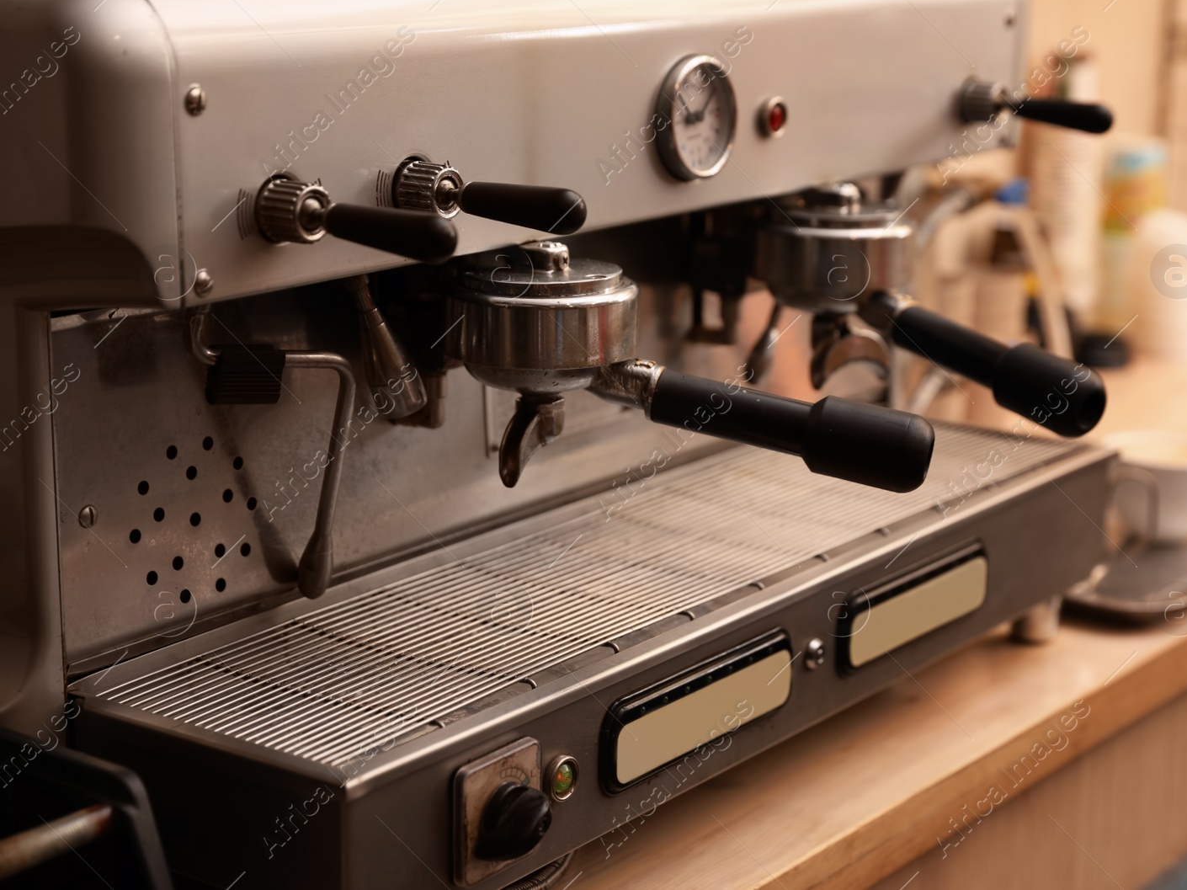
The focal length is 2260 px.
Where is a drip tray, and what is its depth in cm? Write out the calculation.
Pixel: (535, 600)
Edges: (98, 695), (1074, 445)
Apparent size = √((1074 - 98)² + (695 - 445)²) = 1008 px
True size ≈ 53.0 cm
Depth = focal length · true size / apparent size = 2260 · 53.0 / 1008 = 118.8 cm
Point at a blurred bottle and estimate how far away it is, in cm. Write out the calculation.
Pixel: (1071, 189)
Edges: (1068, 61), (1077, 315)
Apparent size = √((1077 - 1068)² + (315 - 61)²) = 254 px
True size ≈ 24.2 cm
Depth = focal length · true size / apparent size = 2260 · 24.2 / 254 = 215.3 cm
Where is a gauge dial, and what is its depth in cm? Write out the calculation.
Pixel: (697, 119)
Edges: (691, 180), (700, 55)
Apparent size = √((700 - 691)² + (180 - 55)²) = 125 px
True size ≈ 6.7 cm
Depth = focal length · true size / apparent size = 2260 · 6.7 / 125 = 121.1 cm
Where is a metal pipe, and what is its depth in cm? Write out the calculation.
Pixel: (332, 471)
Edges: (208, 307), (327, 587)
Apparent size = √((327 - 208)² + (587 - 307)²) = 304 px
True size ≈ 15.3 cm
Depth = focal length · true size / apparent size = 2260 · 15.3 / 304 = 113.7 cm
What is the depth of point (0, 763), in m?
1.030
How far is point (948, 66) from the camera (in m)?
1.403
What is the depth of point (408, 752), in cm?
101.9
